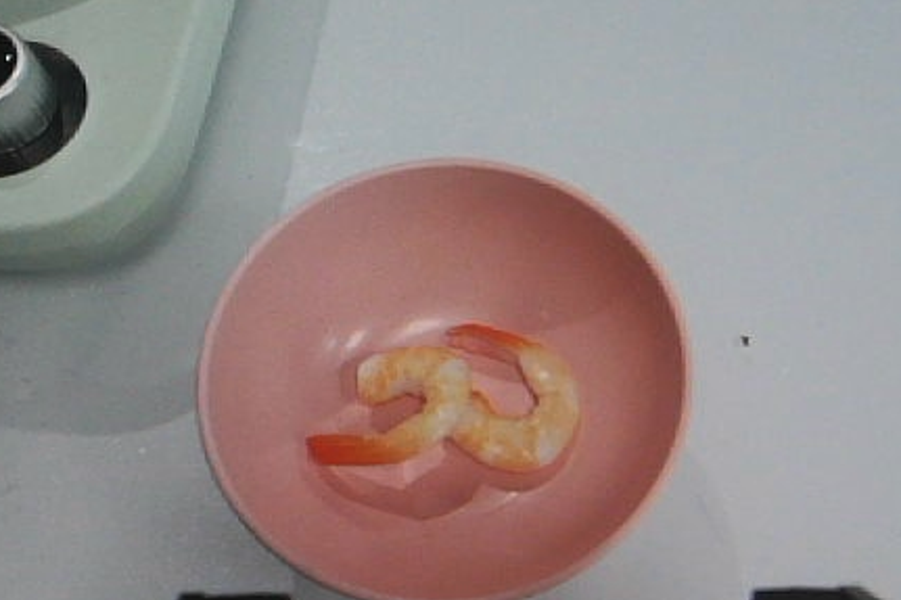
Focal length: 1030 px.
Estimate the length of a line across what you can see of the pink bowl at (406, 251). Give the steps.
Physical span ≈ 13.2 cm
Edge pixels: (199, 385), (686, 385)
Apparent span = 686 − 199 = 487 px
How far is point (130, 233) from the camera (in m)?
0.325
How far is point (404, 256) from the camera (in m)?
0.324
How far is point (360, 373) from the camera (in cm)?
32.6
